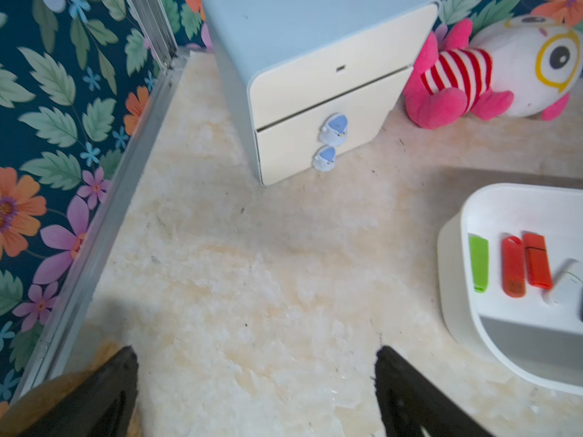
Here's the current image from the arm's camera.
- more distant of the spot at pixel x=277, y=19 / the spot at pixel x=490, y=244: the spot at pixel x=490, y=244
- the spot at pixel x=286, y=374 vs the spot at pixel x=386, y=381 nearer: the spot at pixel x=386, y=381
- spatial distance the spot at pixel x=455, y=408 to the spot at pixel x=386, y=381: 2.5 cm
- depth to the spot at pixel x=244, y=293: 28.6 cm
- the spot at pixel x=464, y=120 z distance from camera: 37.6 cm
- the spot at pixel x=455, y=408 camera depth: 7.0 cm
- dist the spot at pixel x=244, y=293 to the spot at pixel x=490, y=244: 29.0 cm
